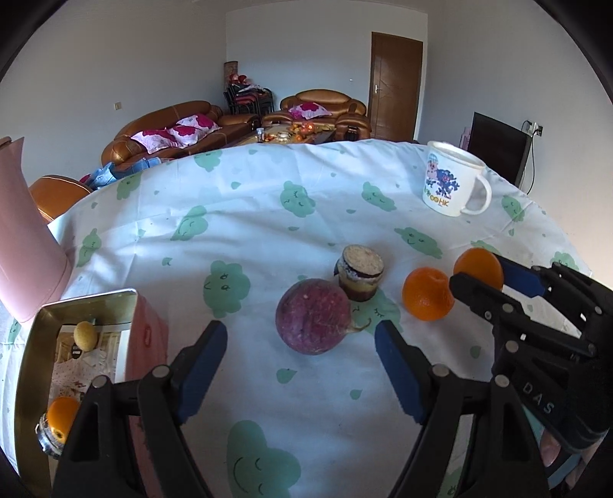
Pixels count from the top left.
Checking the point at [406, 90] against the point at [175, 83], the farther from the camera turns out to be the point at [406, 90].
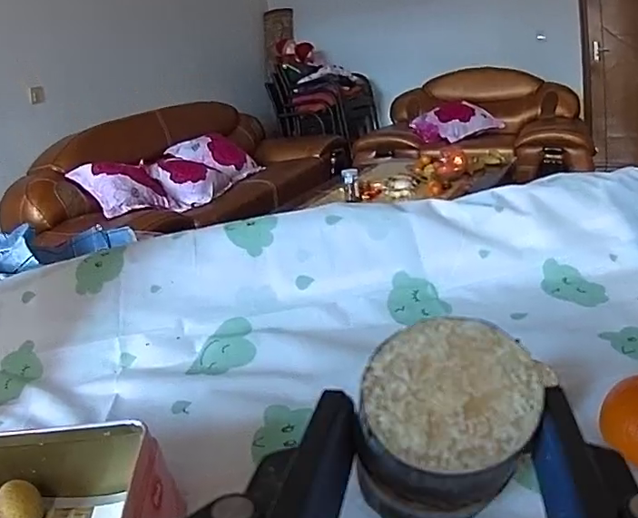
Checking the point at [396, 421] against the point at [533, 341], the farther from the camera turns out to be the point at [533, 341].
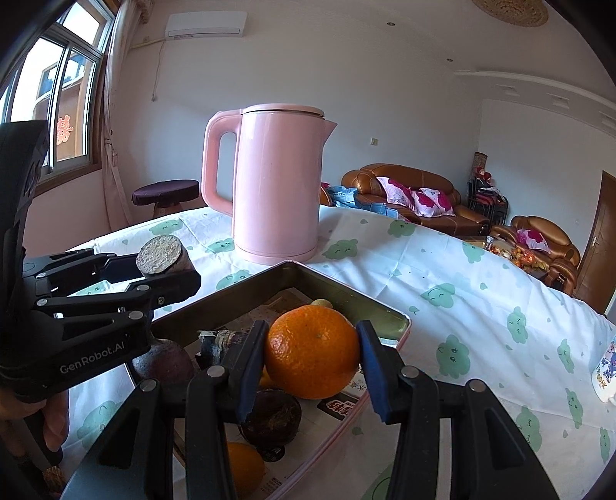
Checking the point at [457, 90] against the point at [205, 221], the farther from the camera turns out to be the point at [457, 90].
